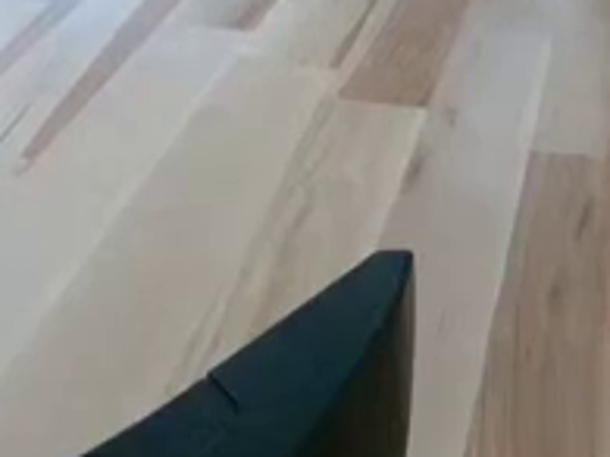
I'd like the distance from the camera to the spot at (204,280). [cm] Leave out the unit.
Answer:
34.1
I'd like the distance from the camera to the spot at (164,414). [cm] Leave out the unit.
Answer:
7.3
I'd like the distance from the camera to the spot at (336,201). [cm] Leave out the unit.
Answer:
36.7
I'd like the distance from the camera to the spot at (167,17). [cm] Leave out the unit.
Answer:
48.1
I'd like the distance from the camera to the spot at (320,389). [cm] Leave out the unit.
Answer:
7.5
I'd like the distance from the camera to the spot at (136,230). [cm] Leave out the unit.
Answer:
36.2
